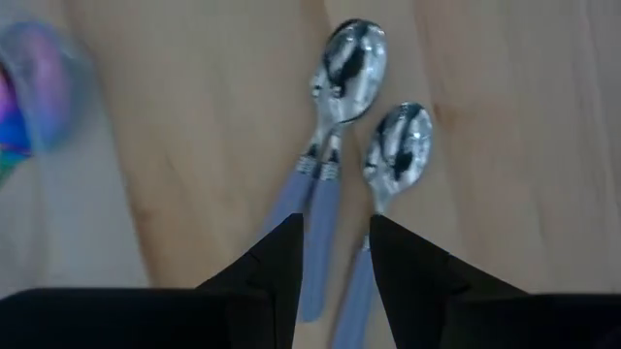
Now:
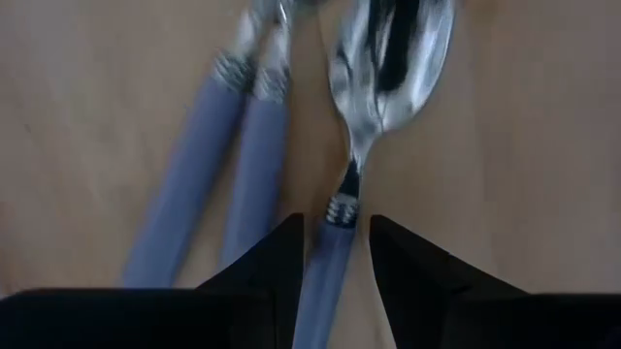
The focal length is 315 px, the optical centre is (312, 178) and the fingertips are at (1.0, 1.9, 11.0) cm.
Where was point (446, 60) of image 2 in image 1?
[432, 154]
